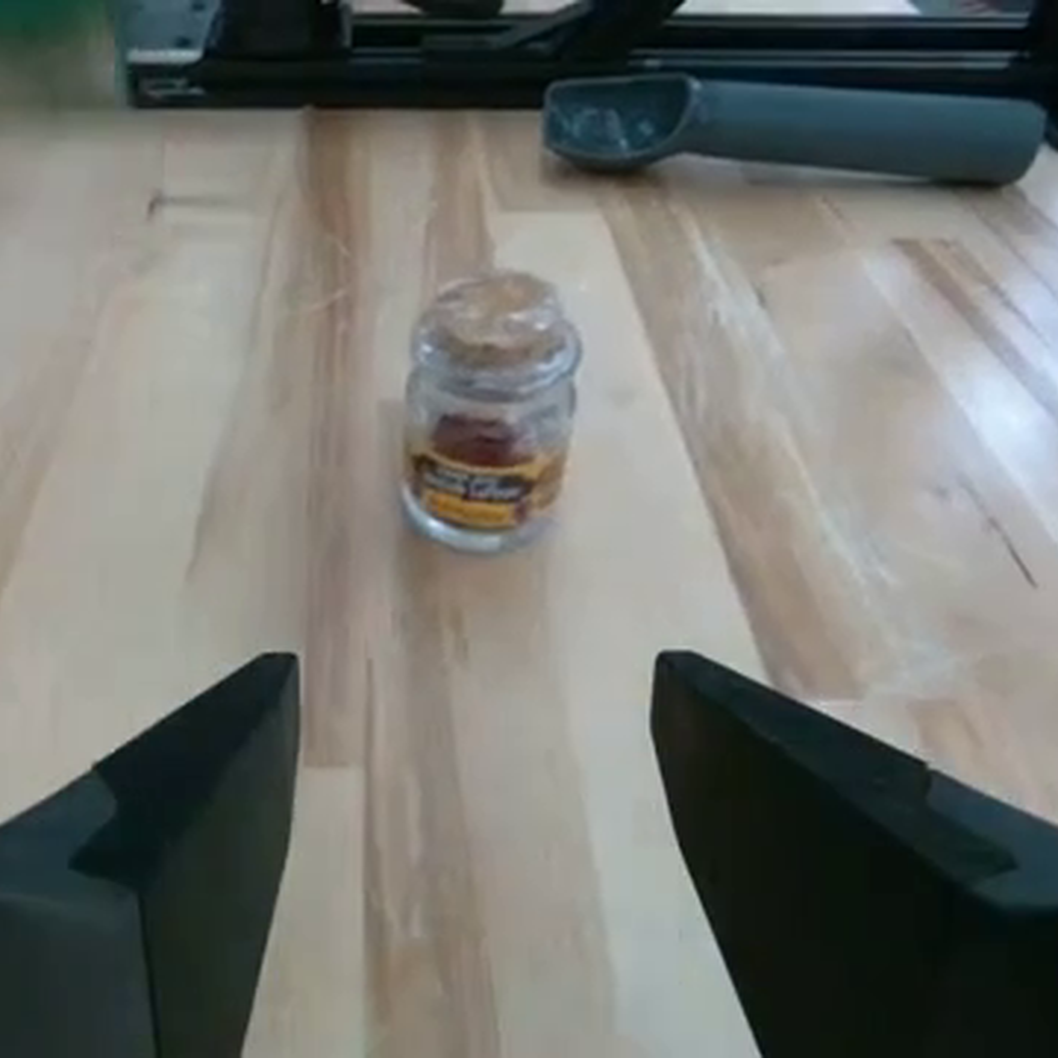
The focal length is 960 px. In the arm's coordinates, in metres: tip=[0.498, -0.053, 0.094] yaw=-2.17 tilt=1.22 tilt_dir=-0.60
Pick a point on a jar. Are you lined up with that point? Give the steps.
Jar: pixel (498, 339)
Where the gripper would land if lowered vertically: (466, 1020)
Offset right in the image ≈ 0.011 m
Offset up in the image ≈ 0.115 m
Image right, in the arm's axes = (cos(yaw), sin(yaw)) = (cos(-2.17), sin(-2.17)) = (-0.564, -0.826)
Image up, in the arm's axes = (-sin(yaw), cos(yaw)) = (0.826, -0.564)
Move = offset right × image right + offset up × image up = 0.011 × (-0.564, -0.826) + 0.115 × (0.826, -0.564) = (0.089, -0.074) m
New position = tip + move = (0.498, -0.053) + (0.089, -0.074) = (0.587, -0.127) m
Length of the move = √(0.089² + (-0.074)²) = 0.116 m
Lined up (within 0.02 m)? 0.116 ≥ 0.02, so no
